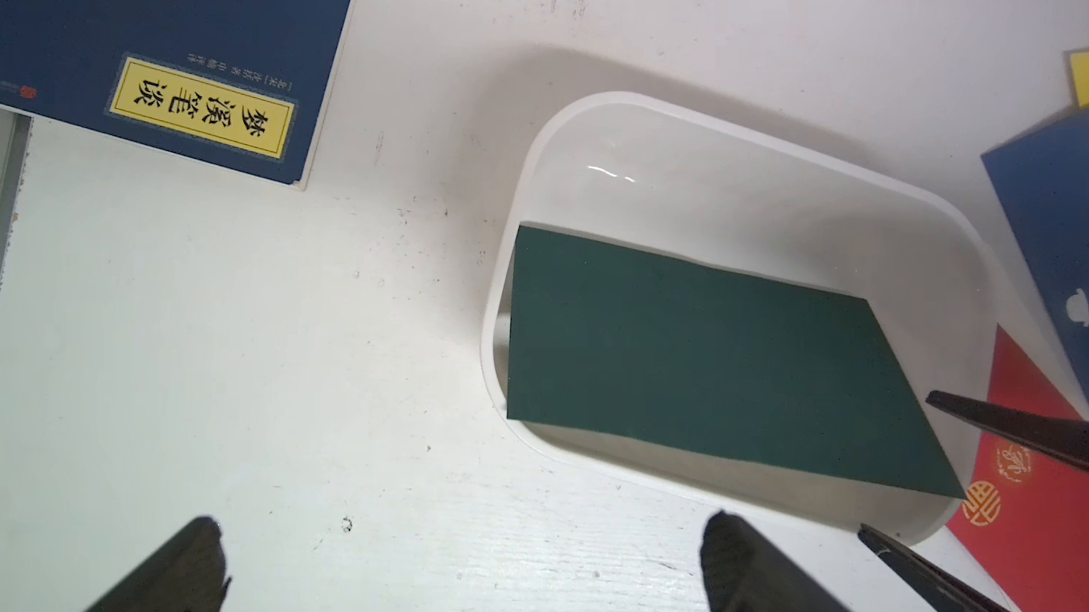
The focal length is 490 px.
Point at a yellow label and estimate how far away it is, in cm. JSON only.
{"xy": [167, 98], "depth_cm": 26.4}
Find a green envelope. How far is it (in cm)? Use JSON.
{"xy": [669, 351], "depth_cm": 24.2}
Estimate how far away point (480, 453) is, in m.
0.275
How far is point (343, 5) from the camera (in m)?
0.279
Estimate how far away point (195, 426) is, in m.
0.262
